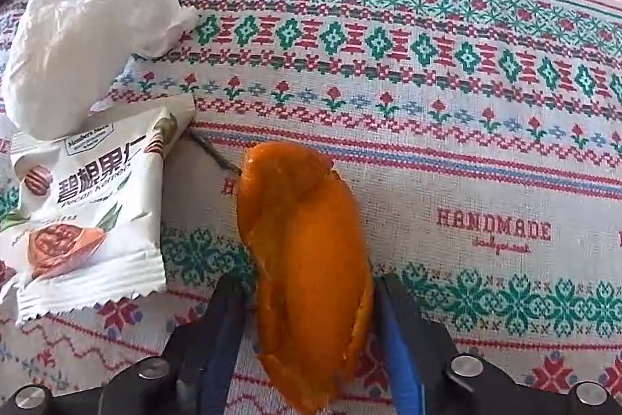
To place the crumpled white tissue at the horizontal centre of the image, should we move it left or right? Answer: right
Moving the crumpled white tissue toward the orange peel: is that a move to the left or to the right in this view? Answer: right
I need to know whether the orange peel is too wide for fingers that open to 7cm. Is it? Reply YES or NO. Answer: NO
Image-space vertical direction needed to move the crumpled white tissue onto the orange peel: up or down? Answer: down
